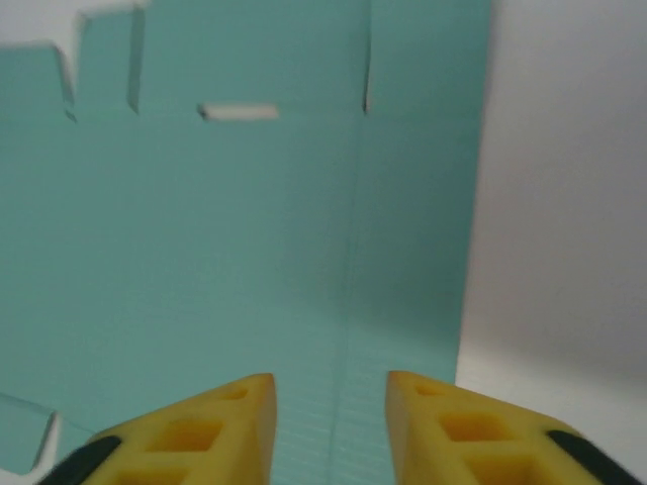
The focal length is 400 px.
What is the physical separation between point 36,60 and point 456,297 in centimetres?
21.9

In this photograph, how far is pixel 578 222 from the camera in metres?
0.111

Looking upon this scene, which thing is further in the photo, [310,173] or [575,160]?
[310,173]

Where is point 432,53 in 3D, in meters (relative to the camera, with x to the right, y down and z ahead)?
(0.034, -0.060, 0.125)

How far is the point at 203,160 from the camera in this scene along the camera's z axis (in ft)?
0.509

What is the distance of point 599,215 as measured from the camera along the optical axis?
0.359 feet

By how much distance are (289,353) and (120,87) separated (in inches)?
5.30

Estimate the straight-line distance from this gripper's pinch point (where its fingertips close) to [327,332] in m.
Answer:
0.043

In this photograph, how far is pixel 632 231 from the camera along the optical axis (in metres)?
0.107

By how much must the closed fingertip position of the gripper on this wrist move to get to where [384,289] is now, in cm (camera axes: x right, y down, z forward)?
(1.8, -2.0, 3.7)

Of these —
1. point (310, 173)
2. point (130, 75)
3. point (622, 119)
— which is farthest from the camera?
point (130, 75)

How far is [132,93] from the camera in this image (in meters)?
0.168

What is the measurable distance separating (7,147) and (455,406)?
0.234m

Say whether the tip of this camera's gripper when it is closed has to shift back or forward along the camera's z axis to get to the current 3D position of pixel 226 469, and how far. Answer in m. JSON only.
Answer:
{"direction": "back", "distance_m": 0.038}

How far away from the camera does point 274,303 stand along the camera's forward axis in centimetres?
14.4

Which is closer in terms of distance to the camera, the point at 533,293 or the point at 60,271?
the point at 533,293

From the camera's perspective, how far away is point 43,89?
7.35 inches

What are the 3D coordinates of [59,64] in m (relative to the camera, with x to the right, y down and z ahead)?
(-0.125, -0.083, 0.183)

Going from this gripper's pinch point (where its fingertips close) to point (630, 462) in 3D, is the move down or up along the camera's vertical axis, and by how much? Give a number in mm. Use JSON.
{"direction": "down", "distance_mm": 24}

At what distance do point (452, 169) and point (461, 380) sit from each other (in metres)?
0.066

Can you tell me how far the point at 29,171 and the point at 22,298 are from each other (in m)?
0.062

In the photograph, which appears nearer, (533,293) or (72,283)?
(533,293)

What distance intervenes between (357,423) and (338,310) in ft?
0.127

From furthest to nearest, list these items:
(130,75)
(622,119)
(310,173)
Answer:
1. (130,75)
2. (310,173)
3. (622,119)

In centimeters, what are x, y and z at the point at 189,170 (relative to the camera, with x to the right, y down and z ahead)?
(-5.4, -2.9, 15.7)

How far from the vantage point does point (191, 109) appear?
157mm

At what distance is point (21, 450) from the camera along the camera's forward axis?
0.190 m
